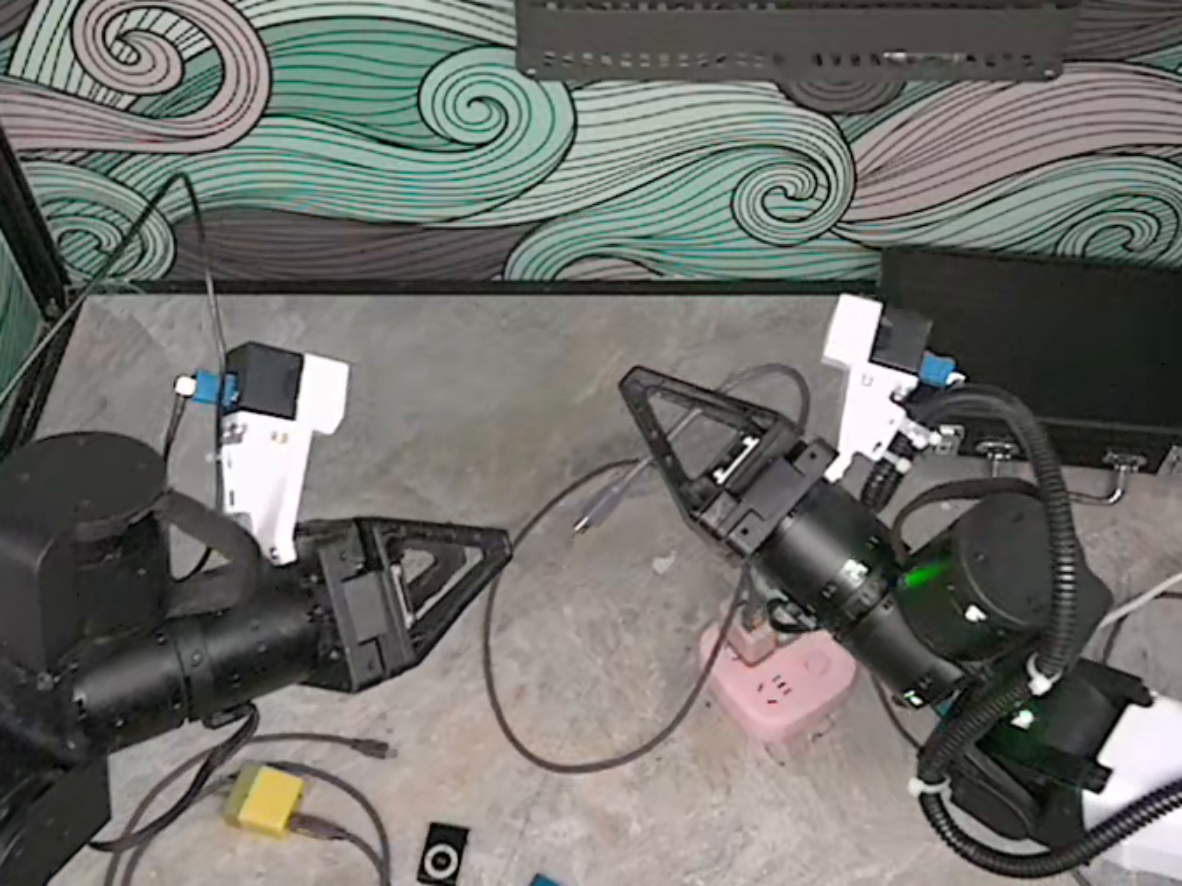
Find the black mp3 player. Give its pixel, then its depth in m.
(442, 858), 0.873 m
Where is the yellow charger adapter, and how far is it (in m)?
(256, 792), 0.894 m
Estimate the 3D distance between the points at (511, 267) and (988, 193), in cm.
46.5
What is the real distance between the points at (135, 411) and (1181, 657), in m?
0.903
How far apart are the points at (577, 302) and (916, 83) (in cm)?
36.7
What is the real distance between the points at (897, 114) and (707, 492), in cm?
66.2
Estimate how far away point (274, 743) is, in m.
0.939
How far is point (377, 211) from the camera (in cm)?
123.0
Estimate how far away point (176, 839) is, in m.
0.890
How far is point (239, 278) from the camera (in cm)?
127.8
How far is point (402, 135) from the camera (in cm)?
116.0
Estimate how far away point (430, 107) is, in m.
1.137
